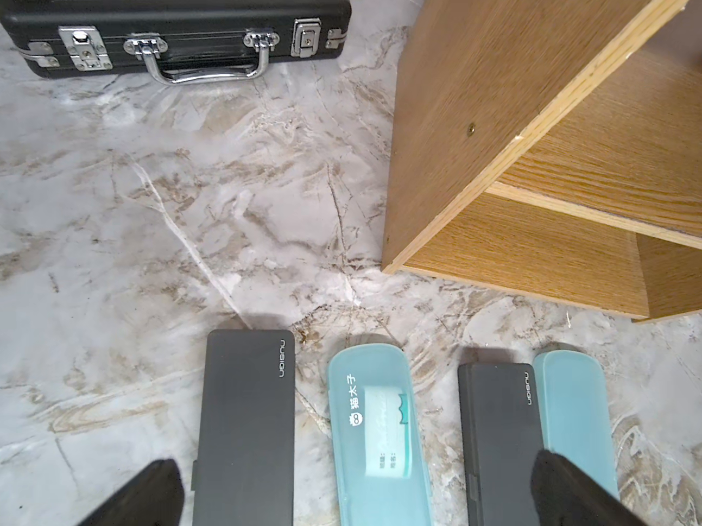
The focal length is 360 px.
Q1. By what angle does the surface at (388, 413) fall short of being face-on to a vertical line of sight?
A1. 1°

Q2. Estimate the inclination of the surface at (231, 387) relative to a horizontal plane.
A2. 1°

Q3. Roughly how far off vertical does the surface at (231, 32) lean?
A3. 4°

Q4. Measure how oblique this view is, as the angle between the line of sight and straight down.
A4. 23°

